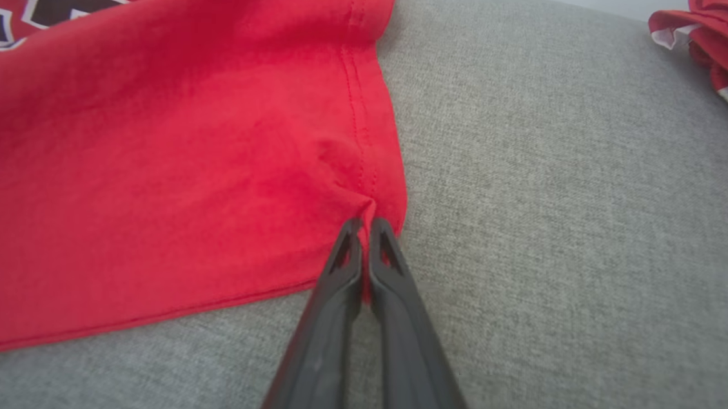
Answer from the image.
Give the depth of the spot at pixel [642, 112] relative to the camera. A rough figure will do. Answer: about 13 centimeters
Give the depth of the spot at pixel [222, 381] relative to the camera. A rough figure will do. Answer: about 8 centimeters
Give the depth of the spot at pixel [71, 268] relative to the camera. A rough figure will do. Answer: about 9 centimeters
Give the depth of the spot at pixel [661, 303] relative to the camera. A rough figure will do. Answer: about 9 centimeters
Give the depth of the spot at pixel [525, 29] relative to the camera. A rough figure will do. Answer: about 16 centimeters
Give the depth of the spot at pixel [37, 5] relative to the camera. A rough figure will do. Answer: about 13 centimeters
